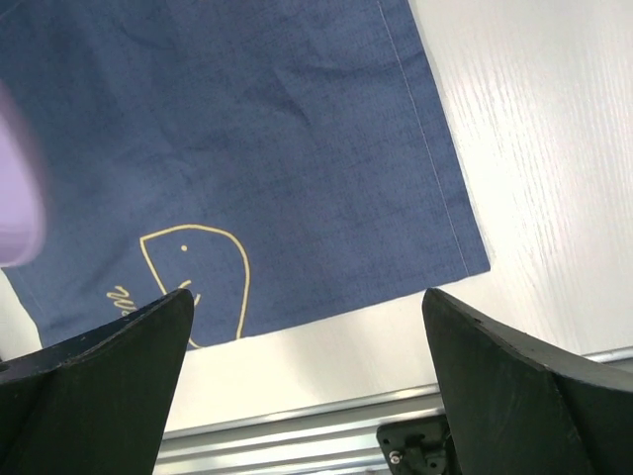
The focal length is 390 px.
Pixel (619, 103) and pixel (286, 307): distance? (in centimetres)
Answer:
roughly 33.4cm
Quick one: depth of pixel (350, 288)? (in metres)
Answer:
roughly 0.383m
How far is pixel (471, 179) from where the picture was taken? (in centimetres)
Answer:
roughly 33.2cm
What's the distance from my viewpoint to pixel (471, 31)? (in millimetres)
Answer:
roughly 296mm
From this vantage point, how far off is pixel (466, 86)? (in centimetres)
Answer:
roughly 30.9cm
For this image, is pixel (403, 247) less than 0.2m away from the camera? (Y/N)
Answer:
N
